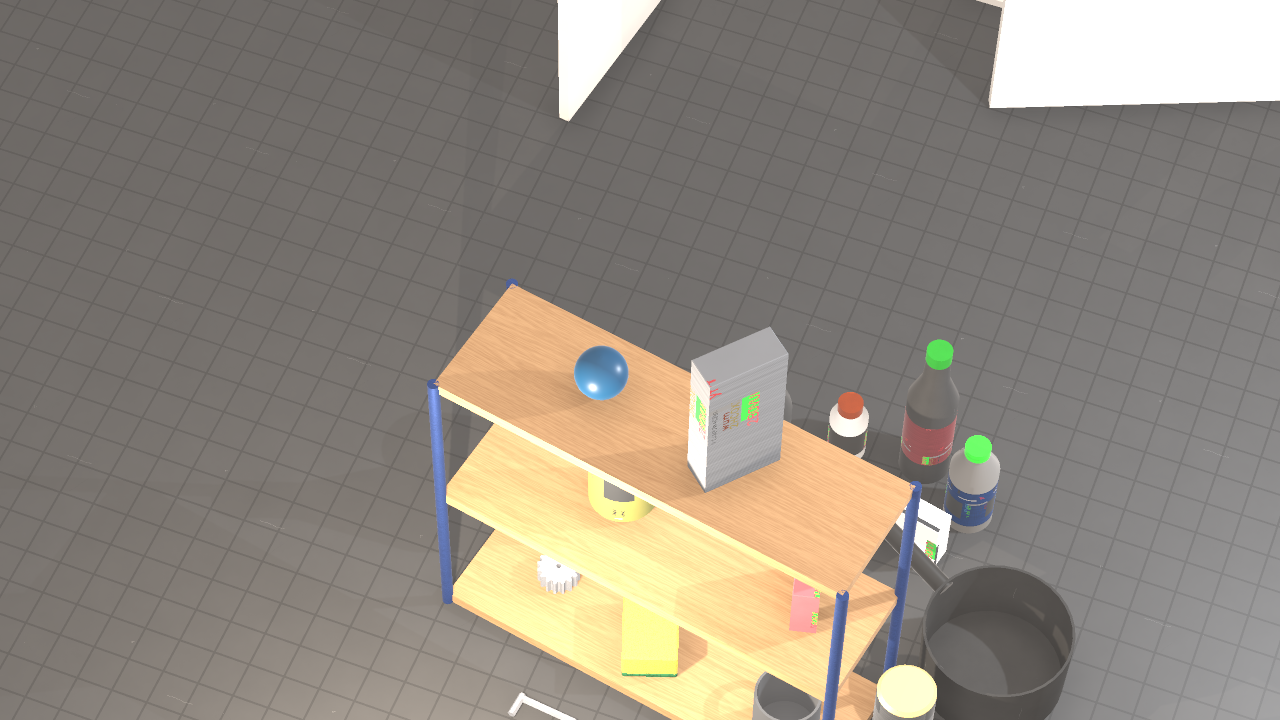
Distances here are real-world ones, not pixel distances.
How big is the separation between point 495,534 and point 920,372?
0.561m

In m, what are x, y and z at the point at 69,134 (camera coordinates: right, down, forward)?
(-0.720, -0.285, 4.293)

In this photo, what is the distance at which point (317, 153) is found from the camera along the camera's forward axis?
168.48 inches

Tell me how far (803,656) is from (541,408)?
15.34 inches

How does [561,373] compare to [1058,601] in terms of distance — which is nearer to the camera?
[561,373]

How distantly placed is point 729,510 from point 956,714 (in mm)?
488

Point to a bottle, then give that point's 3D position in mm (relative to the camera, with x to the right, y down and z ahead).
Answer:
(972,486), at (380, 145, 3886)

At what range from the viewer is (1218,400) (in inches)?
160.55

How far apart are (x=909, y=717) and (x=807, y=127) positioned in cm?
92.7

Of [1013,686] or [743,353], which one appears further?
[1013,686]

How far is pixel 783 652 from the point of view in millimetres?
3612

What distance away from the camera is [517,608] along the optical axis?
152.94 inches

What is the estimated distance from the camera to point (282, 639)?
3874 millimetres

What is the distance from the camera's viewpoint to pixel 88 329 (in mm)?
4120

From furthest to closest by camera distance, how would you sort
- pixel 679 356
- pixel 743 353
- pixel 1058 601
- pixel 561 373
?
pixel 679 356 > pixel 1058 601 > pixel 561 373 > pixel 743 353

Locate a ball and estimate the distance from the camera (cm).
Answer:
[601, 372], 349.8 cm

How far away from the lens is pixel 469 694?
12.585ft

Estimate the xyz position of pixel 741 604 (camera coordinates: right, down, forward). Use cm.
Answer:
(10.9, 26.2, 364.6)

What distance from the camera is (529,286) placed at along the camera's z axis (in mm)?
4164
